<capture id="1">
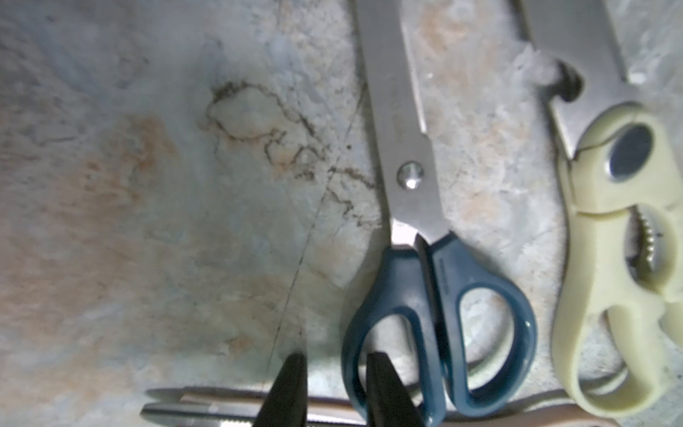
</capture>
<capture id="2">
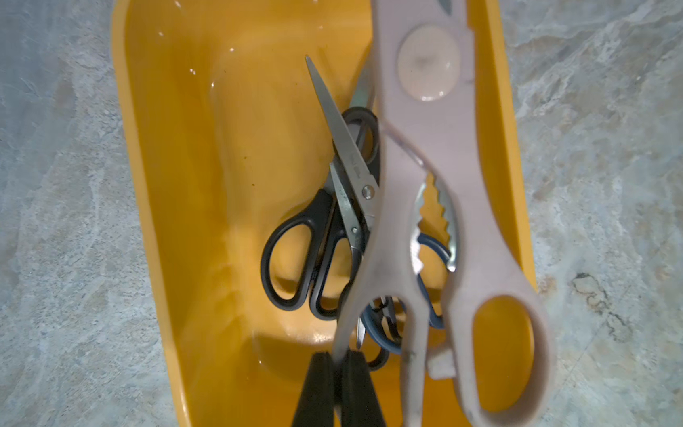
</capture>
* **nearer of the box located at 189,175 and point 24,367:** The box located at 189,175
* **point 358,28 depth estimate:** 173 millimetres
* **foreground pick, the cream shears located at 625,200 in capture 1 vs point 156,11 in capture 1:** Point 156,11 in capture 1
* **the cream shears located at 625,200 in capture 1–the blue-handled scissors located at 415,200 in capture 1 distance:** 62 millimetres
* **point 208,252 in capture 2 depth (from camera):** 157 millimetres
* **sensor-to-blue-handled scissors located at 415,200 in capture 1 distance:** 80 millimetres
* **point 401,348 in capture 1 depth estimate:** 101 millimetres
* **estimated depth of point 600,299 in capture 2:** 192 millimetres
